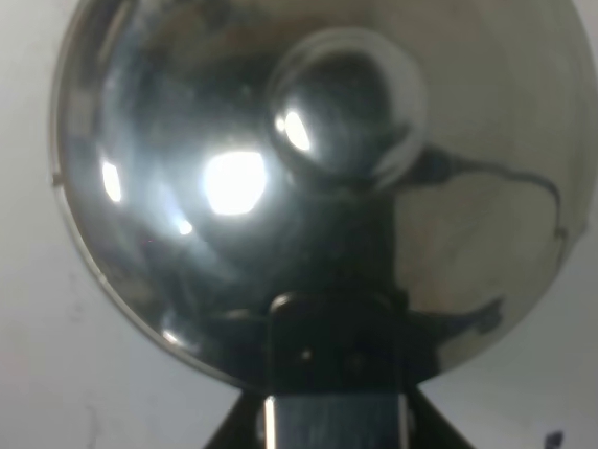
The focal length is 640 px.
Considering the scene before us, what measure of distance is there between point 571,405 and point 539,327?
0.04 metres

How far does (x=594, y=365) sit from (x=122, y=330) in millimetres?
177

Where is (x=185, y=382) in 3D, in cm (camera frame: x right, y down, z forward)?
(-4.1, 5.7, 23.1)

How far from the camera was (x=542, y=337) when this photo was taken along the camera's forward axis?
24.1 centimetres

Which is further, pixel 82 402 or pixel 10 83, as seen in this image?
pixel 82 402

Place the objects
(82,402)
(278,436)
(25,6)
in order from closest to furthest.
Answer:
1. (278,436)
2. (25,6)
3. (82,402)

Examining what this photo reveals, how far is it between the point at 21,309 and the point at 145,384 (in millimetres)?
50

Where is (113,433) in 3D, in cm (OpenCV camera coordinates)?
(-6.7, 7.6, 23.3)

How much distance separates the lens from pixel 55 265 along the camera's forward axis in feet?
0.70

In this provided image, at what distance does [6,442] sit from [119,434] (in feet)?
0.13

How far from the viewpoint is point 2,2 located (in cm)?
19.5

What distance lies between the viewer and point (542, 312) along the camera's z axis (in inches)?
9.40

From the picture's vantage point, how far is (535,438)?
0.827 feet

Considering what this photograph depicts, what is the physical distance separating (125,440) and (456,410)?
124 mm

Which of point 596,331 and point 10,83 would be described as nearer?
point 10,83

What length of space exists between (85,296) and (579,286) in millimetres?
178

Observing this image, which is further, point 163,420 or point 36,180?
point 163,420

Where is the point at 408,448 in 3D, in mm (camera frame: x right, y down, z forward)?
(15, 30, 86)

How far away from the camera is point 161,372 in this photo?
0.23 m

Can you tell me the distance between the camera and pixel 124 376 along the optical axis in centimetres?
22.7

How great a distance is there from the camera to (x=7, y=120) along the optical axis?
0.20 m

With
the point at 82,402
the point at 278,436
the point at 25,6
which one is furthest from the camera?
the point at 82,402

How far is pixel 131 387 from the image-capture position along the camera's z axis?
22.9 centimetres
